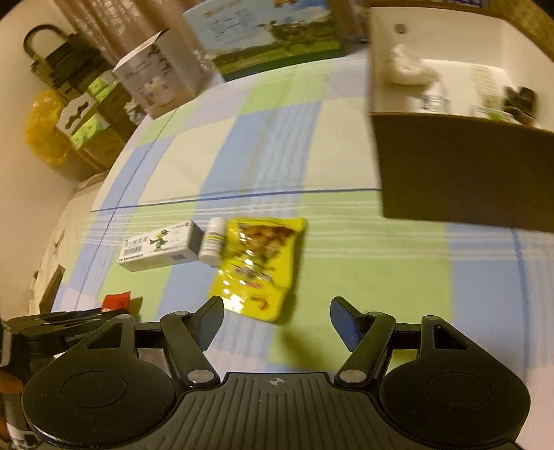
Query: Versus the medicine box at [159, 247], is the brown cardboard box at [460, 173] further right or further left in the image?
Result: Right
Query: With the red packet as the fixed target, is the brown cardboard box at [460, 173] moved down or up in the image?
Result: Down
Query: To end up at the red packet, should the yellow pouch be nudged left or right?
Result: Left
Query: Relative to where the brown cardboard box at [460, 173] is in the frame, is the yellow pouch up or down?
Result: Down
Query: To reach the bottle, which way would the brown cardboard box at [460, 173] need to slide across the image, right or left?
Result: Left
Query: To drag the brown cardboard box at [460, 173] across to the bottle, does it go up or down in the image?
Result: Down
